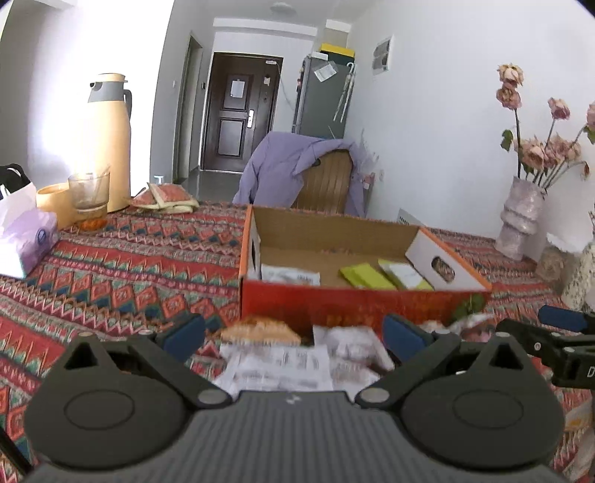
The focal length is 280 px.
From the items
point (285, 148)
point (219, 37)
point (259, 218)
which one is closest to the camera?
point (259, 218)

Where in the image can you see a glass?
(89, 197)

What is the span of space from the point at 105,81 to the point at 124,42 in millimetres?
2464

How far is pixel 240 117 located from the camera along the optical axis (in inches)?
166.15

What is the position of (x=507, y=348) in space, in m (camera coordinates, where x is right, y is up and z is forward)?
(0.073, -0.035, 0.070)

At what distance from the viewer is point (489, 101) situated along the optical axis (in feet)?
2.726

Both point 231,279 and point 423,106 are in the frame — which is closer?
point 231,279

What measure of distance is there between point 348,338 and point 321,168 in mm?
1045

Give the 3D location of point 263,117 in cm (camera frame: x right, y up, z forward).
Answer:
(-51.5, 216.7, 427.7)

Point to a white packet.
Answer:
[290,276]

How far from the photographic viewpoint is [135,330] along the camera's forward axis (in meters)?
0.243

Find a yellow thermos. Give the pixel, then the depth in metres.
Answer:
(112, 141), 0.457 metres

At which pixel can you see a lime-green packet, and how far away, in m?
(366, 277), 0.380 m

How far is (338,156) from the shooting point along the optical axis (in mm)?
1190

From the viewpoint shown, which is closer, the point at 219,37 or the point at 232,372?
the point at 232,372

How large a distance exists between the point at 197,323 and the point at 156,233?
0.393 meters

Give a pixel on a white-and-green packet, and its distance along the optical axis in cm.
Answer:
(405, 275), 40.5 cm

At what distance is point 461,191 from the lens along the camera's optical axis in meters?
1.074

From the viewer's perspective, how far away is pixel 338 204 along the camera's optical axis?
1.245m

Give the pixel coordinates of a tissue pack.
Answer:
(26,242)

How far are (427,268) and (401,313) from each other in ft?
0.658

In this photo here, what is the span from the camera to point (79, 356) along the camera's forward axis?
0.065 metres

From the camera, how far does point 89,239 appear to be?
15.29 inches
